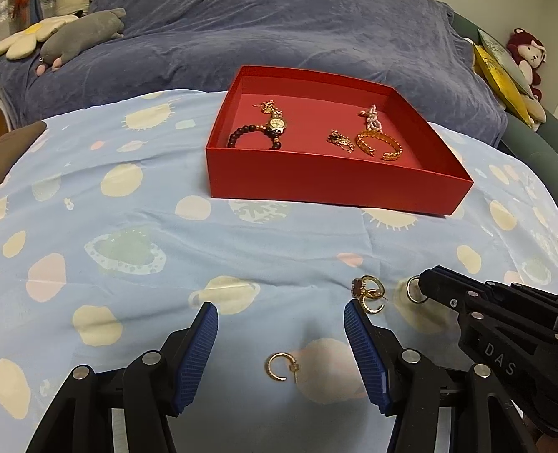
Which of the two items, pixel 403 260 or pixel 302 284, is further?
pixel 403 260

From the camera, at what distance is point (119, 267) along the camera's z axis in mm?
155

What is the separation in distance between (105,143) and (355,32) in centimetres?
112.7

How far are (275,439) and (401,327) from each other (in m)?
0.109

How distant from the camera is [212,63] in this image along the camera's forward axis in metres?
0.650

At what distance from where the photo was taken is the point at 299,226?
20.0 centimetres

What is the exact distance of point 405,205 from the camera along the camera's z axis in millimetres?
218

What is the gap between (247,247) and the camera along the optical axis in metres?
0.180

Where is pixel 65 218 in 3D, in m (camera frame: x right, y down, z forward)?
(-0.192, -0.011, 0.175)

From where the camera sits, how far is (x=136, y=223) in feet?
0.597

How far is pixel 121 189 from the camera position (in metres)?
0.204

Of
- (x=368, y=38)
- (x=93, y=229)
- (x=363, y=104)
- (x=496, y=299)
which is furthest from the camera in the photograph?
(x=368, y=38)

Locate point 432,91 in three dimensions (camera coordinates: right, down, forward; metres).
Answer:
(0.555, -0.507, 0.730)

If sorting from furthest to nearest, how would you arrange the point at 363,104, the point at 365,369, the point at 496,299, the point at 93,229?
the point at 363,104, the point at 93,229, the point at 496,299, the point at 365,369

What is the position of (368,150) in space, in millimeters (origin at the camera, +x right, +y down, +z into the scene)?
(103, -89, 278)

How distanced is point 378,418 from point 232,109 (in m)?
0.322

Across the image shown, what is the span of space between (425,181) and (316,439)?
0.679 ft

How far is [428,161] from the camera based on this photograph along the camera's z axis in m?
0.267

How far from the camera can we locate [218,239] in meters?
0.182

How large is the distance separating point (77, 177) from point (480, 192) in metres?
0.477

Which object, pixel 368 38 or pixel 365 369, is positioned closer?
pixel 365 369

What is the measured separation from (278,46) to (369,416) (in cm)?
87.2

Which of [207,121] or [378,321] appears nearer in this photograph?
[378,321]
